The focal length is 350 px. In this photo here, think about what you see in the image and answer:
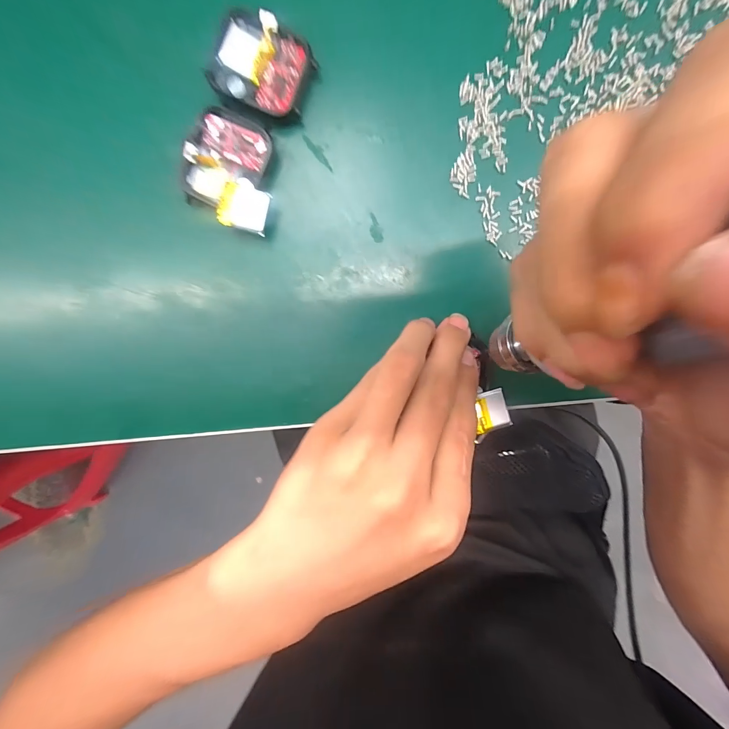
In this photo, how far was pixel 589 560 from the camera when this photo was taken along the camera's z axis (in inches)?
13.09

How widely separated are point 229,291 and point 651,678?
0.398m

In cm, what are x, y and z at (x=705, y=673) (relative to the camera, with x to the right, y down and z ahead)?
(23.7, 21.5, 24.3)

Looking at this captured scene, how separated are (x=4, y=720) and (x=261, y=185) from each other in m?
0.329

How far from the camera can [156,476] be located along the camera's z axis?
98.2cm

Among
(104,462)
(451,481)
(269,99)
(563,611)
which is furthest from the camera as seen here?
(104,462)

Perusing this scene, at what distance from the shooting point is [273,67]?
161mm

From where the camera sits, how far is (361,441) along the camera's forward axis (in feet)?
0.441

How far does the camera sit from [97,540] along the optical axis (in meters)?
0.964

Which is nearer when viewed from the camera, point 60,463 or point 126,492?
point 60,463

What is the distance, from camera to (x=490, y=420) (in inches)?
6.88

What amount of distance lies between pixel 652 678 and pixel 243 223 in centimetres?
41.2

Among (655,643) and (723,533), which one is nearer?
(723,533)

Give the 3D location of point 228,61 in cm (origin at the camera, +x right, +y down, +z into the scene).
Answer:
(-6.2, -13.9, 16.0)

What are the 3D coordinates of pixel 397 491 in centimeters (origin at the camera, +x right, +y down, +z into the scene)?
(1.2, 4.5, 12.5)

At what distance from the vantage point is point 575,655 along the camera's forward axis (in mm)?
215

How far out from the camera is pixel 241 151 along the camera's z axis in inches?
6.58

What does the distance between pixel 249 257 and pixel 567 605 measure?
0.314m

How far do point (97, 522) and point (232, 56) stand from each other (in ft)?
3.851

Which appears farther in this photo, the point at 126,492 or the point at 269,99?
the point at 126,492

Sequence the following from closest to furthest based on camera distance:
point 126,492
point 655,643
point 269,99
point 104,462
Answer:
point 269,99, point 655,643, point 104,462, point 126,492

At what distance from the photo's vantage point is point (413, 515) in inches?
4.90

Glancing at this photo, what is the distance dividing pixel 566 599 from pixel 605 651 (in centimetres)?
3.4
